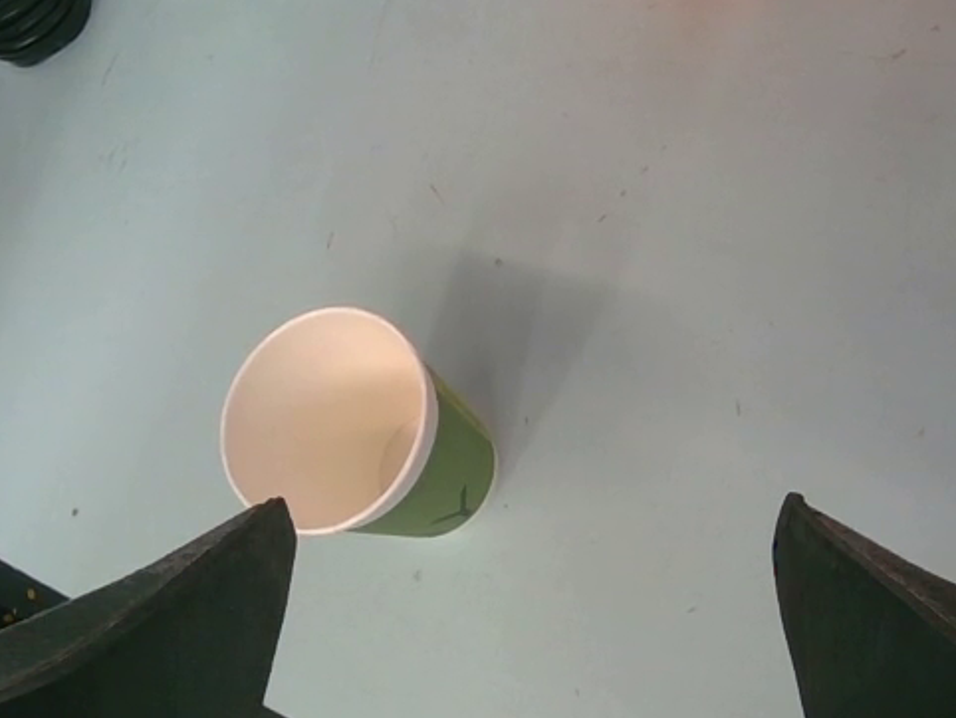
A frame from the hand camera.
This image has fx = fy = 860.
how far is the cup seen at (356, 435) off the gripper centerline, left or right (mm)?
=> Close to 84 mm left.
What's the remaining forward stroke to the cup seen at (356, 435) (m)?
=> About 0.17 m, forward only.
